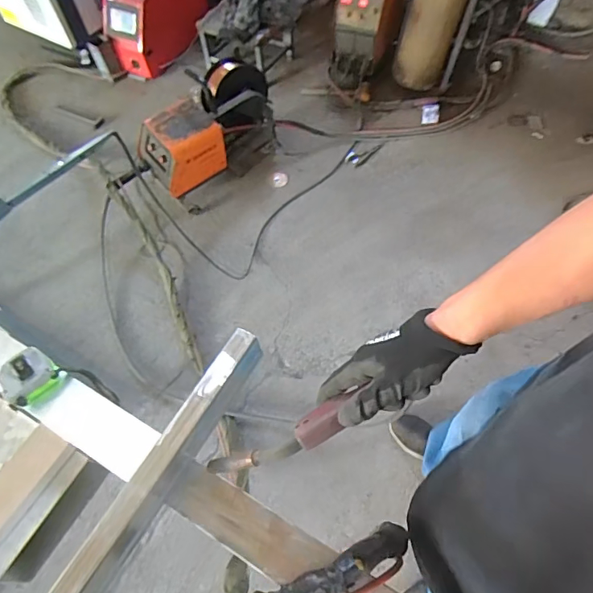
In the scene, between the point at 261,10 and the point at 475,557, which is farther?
the point at 261,10

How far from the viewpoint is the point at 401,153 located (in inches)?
72.80

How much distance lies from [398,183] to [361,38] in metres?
0.63

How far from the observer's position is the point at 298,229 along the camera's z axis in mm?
1730

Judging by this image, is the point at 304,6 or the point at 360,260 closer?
the point at 360,260

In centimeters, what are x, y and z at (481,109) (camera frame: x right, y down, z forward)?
(76.6, -77.3, 193.9)

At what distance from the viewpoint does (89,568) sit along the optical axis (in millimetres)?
445

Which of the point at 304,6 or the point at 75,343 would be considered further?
the point at 304,6

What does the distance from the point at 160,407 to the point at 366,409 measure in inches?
42.31

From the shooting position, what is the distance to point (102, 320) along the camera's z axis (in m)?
1.53

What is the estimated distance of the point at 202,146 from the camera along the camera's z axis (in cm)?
159.4

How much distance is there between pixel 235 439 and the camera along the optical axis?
1.35 meters

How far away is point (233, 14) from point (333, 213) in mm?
949

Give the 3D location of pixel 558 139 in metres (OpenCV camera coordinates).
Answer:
(1.024, -0.612, 1.829)

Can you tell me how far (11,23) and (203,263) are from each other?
5.073ft

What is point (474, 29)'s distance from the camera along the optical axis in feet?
6.74

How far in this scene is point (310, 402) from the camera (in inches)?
54.47

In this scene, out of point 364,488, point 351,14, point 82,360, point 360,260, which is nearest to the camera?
point 364,488

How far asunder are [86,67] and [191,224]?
104.2 cm

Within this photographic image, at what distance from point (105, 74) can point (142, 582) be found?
1992 mm

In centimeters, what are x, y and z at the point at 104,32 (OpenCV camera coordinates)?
(-84.5, -116.0, 205.7)

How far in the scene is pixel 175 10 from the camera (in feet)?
6.36

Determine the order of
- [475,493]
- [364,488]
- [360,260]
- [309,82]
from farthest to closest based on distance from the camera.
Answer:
[309,82], [360,260], [364,488], [475,493]
